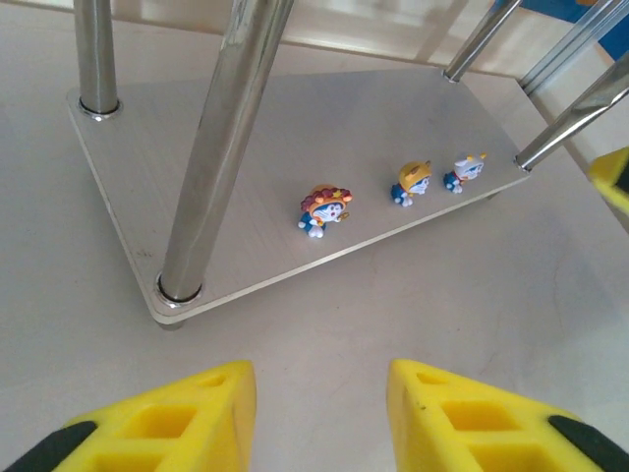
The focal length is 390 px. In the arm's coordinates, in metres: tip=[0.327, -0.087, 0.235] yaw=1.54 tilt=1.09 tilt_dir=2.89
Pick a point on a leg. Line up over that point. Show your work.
Leg: at (226, 147)
Spot straight below the gripper: (195, 455)
Error right in the image ≈ -0.030 m (as if seen from straight overhead; perspective puts the point's pixel right of the landing spot)
Error up in the image ≈ 0.079 m
Image right, in the arm's axes = (cos(yaw), sin(yaw)) = (cos(1.54), sin(1.54)) = (0.031, 1.000)
Image up, in the arm's axes = (-sin(yaw), cos(yaw)) = (-1.000, 0.031)
Move = error right * image right + error up * image up = -0.030 * (0.031, 1.000) + 0.079 * (-1.000, 0.031) = (-0.080, -0.028) m
Target = tip + move = (0.327, -0.087) + (-0.080, -0.028) = (0.247, -0.115) m
Distance to move = sqrt((-0.080)^2 + (-0.028)^2) = 0.085 m
Lined up to begin with (within 0.02 m)? 0.085 >= 0.02, so no
